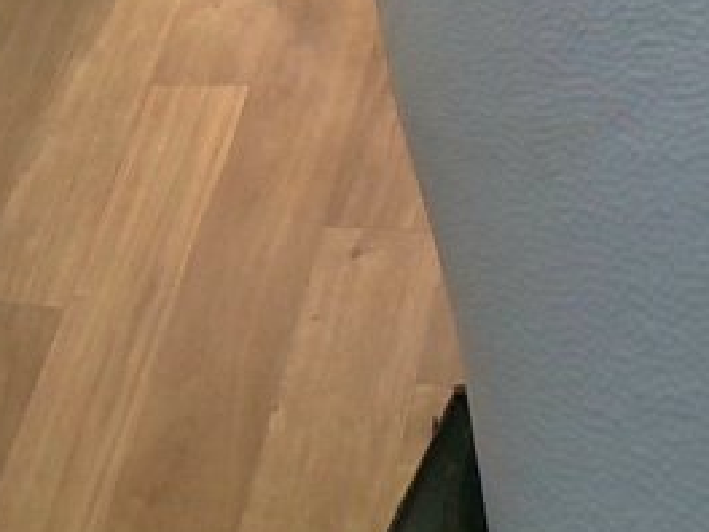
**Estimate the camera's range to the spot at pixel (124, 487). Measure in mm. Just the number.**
820

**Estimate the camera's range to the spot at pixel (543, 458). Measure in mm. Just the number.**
70

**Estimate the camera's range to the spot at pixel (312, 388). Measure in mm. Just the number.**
789

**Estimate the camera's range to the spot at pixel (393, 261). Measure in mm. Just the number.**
809

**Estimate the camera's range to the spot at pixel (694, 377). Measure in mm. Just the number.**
62

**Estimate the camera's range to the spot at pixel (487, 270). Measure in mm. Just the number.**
72

